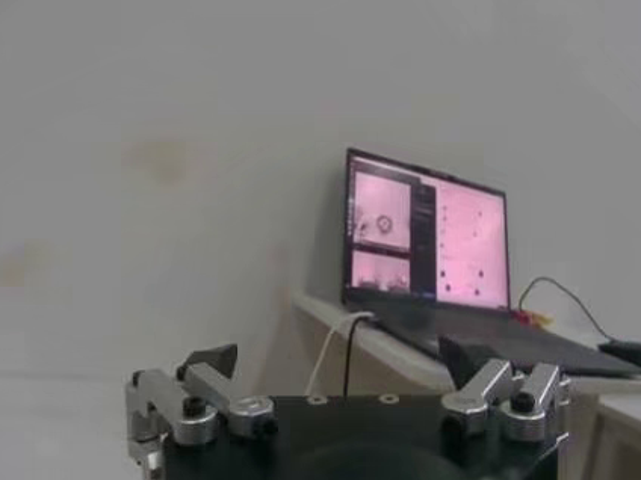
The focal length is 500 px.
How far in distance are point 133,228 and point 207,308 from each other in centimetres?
16.4

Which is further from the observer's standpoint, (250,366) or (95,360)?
(250,366)

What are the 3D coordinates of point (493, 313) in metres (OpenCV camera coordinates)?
(0.305, 0.129, 0.879)

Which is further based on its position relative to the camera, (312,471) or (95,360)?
(95,360)

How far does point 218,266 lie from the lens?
0.769 meters

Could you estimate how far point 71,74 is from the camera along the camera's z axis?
658 mm

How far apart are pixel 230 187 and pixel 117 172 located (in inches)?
6.48

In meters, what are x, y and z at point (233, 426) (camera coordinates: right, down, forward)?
(-0.026, 0.055, 0.148)

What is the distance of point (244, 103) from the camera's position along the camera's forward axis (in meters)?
0.767

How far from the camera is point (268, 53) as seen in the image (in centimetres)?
77.8

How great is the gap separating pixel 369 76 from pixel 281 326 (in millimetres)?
453

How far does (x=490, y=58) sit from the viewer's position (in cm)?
96.7

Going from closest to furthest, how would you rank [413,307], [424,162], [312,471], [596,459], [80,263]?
1. [312,471]
2. [80,263]
3. [413,307]
4. [424,162]
5. [596,459]

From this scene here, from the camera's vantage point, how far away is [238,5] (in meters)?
0.751

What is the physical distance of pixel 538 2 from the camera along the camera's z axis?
39.63 inches

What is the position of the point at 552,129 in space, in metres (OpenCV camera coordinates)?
(0.489, -0.234, 1.045)

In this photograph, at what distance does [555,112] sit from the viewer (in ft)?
3.427

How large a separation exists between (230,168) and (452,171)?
0.430 meters

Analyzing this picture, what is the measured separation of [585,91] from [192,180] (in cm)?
87.5

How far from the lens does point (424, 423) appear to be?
0.154 m

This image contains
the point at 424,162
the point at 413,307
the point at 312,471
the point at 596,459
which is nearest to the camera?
the point at 312,471

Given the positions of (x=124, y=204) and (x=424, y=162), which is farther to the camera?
(x=424, y=162)

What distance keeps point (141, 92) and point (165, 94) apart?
33 millimetres
